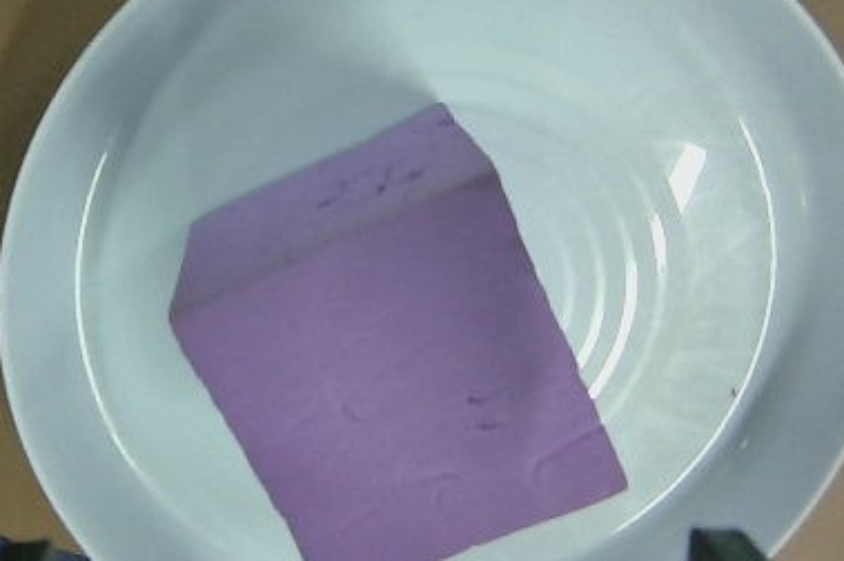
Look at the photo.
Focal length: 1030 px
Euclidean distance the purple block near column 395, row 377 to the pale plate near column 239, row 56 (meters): 0.08
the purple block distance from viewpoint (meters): 0.18
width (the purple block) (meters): 0.06
